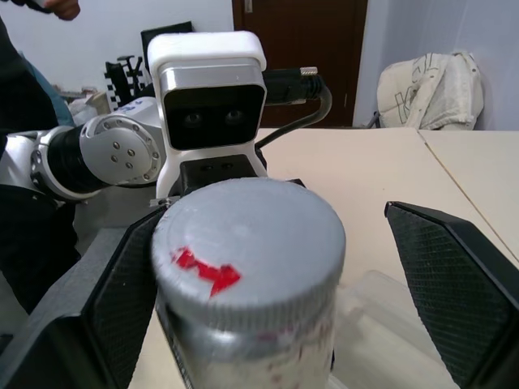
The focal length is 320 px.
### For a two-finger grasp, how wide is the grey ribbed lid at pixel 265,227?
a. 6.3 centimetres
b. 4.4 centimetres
b. 4.4 centimetres

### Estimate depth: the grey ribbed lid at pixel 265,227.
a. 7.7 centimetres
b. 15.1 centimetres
a. 7.7 centimetres

